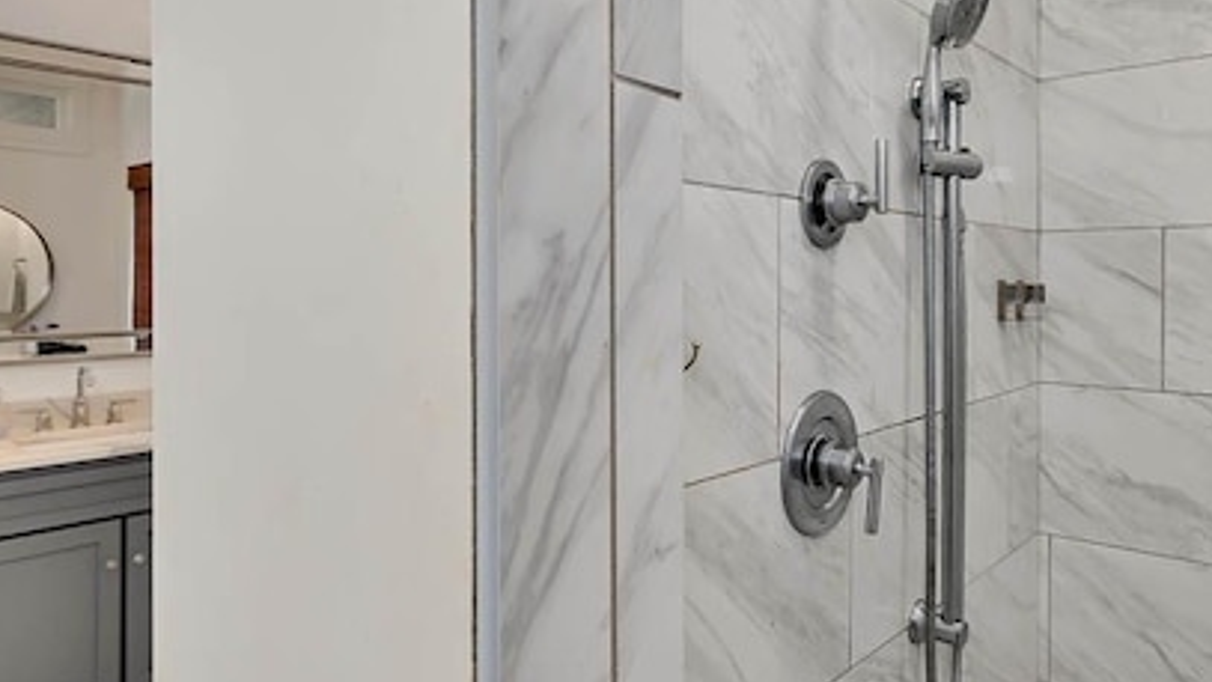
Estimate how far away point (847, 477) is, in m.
1.095
